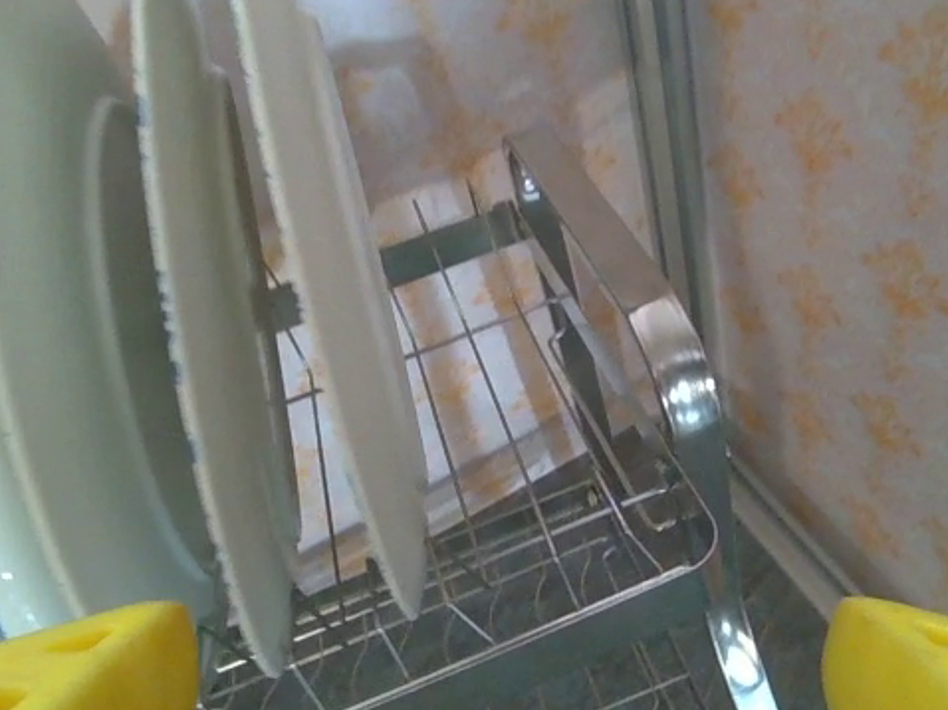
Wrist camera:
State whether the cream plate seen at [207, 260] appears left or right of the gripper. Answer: left
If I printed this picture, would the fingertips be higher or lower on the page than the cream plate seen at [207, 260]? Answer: lower
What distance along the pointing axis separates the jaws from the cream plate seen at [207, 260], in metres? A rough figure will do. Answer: 0.10
